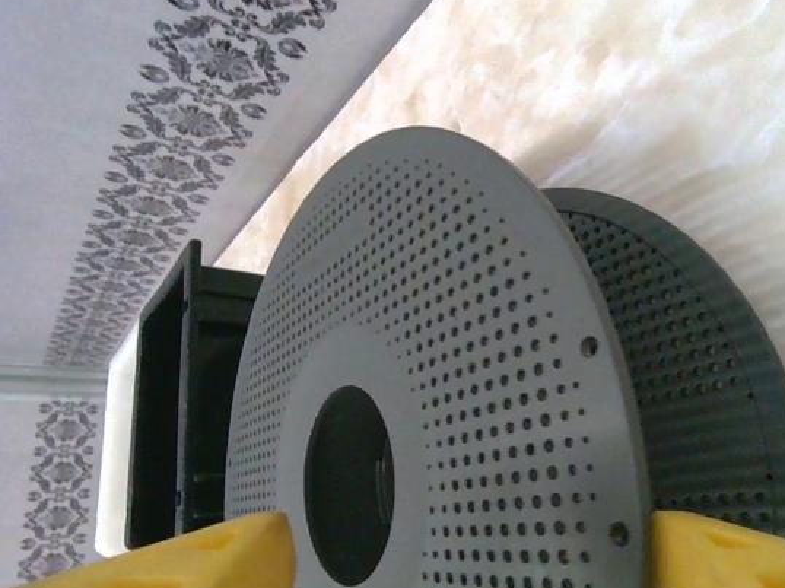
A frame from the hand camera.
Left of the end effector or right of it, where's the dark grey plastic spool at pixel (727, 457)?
Right

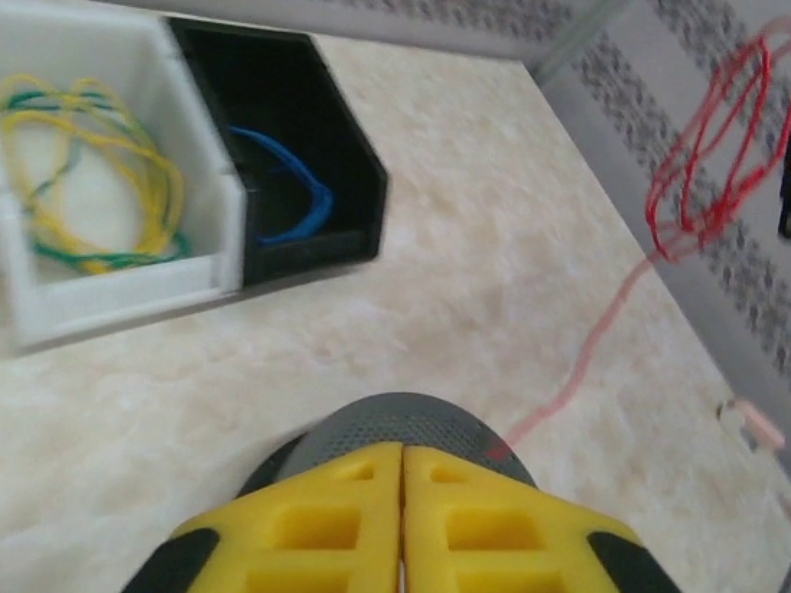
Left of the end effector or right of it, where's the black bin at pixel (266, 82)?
Left

